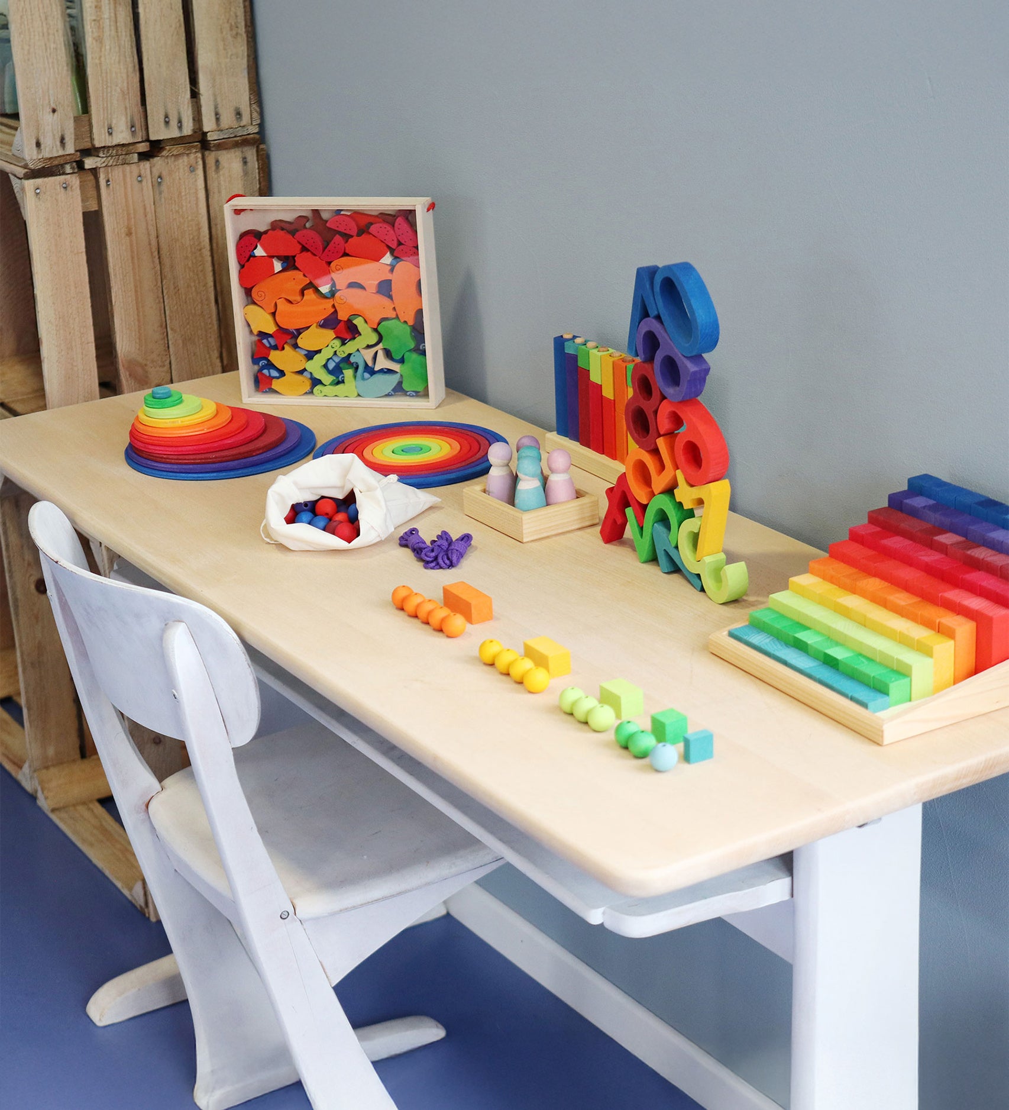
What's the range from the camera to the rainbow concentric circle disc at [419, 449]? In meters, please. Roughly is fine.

2.23 meters.

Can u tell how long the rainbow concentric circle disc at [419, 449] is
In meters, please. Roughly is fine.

0.19 meters.

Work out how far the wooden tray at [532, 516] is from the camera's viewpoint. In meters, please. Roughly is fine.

2.04 meters.

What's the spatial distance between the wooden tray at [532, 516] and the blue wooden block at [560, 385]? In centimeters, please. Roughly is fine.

20 centimeters.

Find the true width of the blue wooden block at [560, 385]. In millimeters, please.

12 millimeters.

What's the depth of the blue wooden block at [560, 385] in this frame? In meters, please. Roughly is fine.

2.19 meters.

